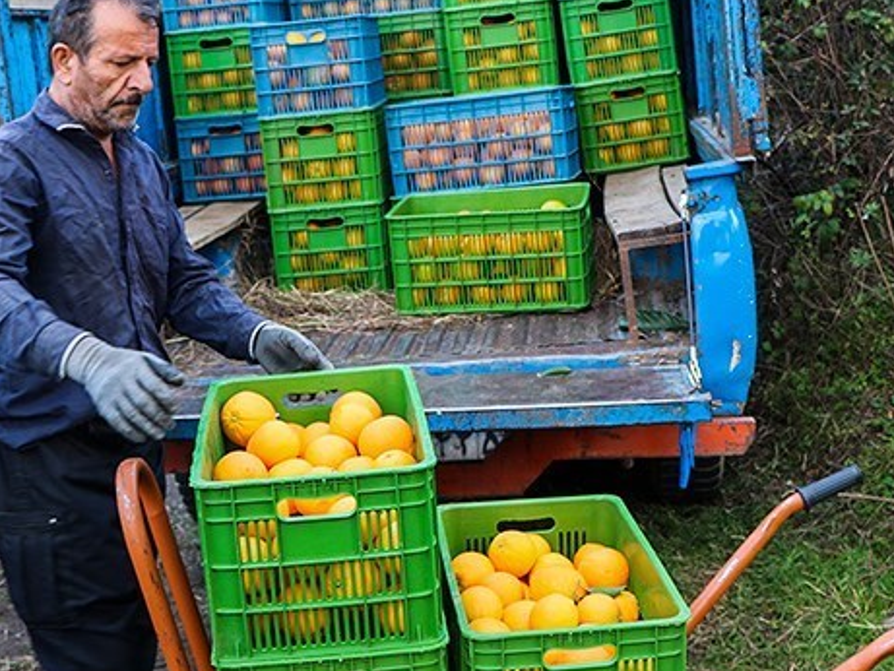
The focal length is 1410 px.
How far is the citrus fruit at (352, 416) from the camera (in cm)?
322.7
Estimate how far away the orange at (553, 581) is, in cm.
328.3
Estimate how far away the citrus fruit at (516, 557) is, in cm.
345.1
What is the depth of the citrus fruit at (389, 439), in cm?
312.1
